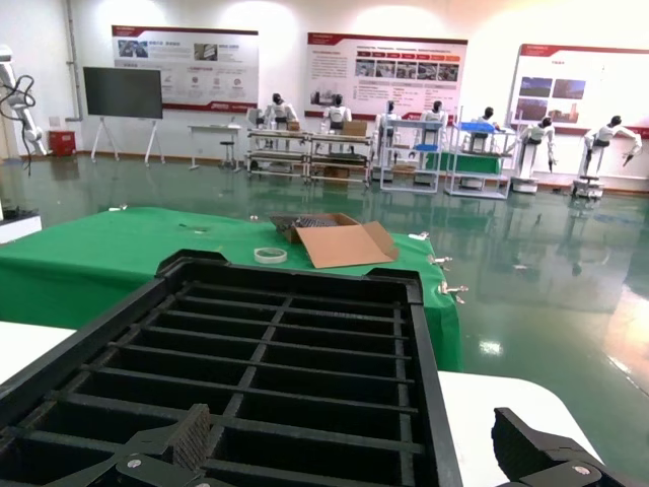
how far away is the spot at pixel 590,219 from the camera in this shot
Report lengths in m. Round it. Approximately 5.2m.
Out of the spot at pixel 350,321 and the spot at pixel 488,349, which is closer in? The spot at pixel 350,321.
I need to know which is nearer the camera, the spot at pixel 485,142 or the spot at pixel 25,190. The spot at pixel 25,190.
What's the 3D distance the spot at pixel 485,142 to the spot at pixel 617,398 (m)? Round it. Approximately 4.6m.
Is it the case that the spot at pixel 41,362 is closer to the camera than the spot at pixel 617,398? Yes.
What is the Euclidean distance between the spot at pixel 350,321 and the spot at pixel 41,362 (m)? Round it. Approximately 0.3m.
